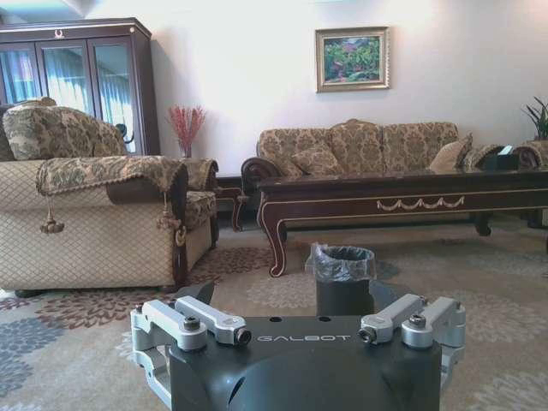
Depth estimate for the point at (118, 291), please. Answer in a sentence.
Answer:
From the viewpoint of this photo, the point at (118, 291) is 171 cm away.
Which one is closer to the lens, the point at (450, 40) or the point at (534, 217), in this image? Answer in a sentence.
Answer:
In this photo, of the point at (450, 40) and the point at (534, 217), the one closer to the camera is the point at (534, 217).
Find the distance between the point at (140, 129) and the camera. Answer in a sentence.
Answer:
Measured from the camera, the point at (140, 129) is 343 cm away.
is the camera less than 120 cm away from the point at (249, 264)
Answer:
No
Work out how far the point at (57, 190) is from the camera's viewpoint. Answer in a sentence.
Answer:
Seen from the camera, the point at (57, 190) lies at a depth of 144 cm.
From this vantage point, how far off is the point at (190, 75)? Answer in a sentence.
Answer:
The scene depth at the point at (190, 75) is 375 cm.
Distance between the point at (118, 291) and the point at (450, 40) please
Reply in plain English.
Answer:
Straight-line distance, the point at (118, 291) to the point at (450, 40): 400 cm.
